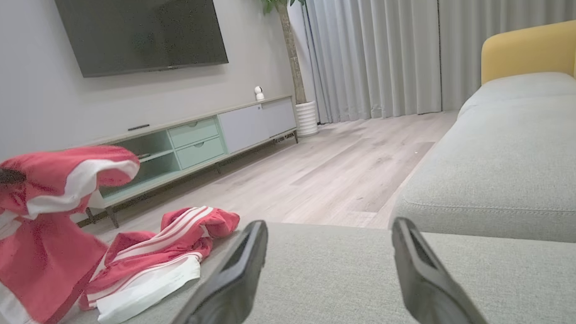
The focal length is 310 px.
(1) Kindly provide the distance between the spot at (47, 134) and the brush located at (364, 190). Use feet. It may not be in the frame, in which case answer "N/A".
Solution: N/A
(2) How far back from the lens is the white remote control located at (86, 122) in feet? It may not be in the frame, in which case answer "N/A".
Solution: N/A
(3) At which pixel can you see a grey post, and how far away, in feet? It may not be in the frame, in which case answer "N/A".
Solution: N/A
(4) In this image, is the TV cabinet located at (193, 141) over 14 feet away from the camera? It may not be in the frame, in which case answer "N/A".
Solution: No.
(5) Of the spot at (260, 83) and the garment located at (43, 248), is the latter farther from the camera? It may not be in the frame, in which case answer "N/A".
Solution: No.
